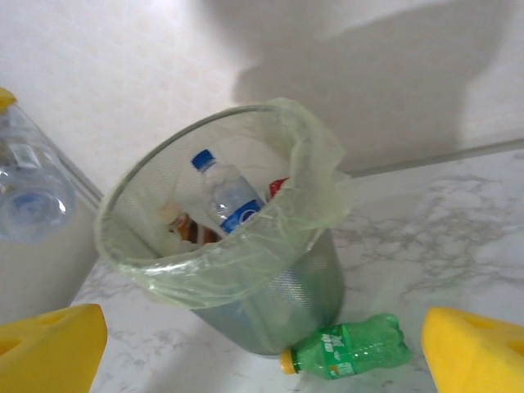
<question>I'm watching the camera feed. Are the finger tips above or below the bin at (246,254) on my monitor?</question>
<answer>Below.</answer>
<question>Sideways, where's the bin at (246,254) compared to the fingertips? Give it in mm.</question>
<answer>16 to the left</answer>
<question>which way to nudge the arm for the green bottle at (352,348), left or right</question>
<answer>right</answer>
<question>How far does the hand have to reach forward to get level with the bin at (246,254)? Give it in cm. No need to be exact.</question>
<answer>16</answer>
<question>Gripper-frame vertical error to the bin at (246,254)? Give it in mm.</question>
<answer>86 down</answer>
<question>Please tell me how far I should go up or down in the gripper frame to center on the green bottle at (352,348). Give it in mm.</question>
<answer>253 down</answer>
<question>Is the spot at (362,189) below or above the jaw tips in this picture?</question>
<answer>Above.</answer>
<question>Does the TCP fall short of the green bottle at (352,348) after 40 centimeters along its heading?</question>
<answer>No.</answer>
